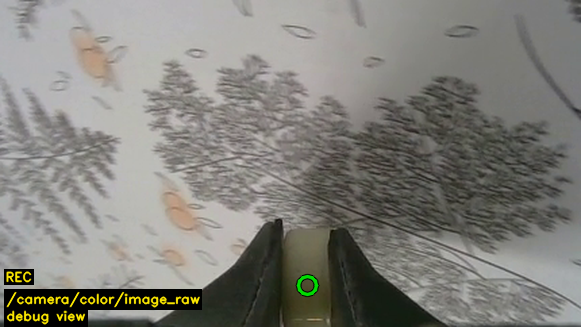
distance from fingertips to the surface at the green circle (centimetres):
2.1
